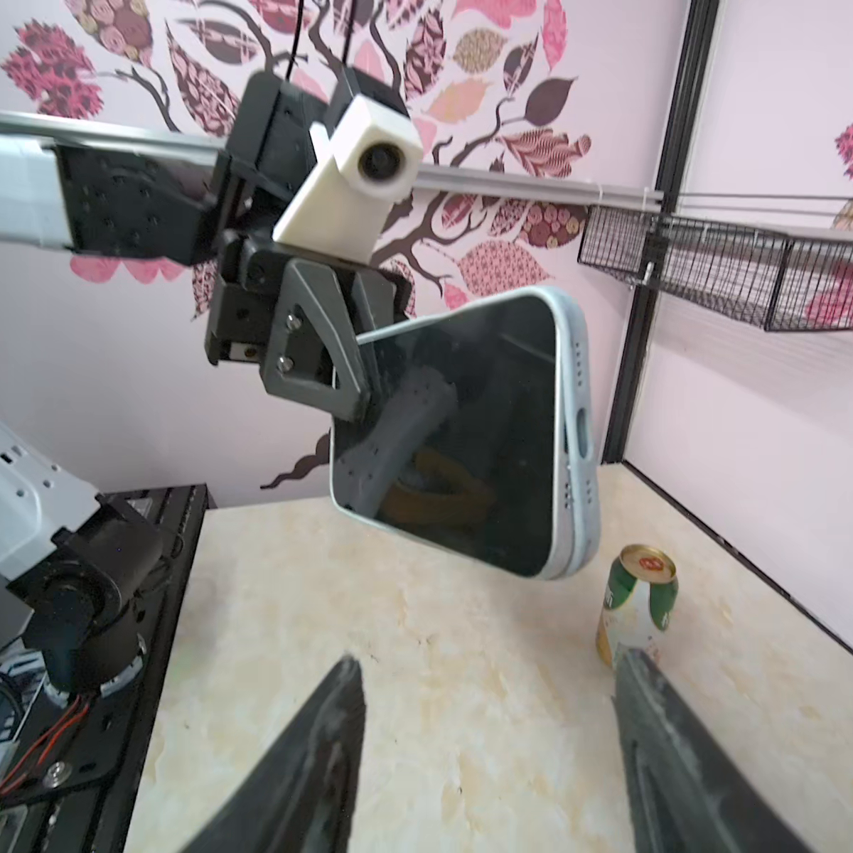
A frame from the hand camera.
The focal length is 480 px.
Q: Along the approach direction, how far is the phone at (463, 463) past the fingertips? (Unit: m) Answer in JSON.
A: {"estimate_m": 0.06}
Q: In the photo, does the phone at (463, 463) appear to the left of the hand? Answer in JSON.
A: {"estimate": true}
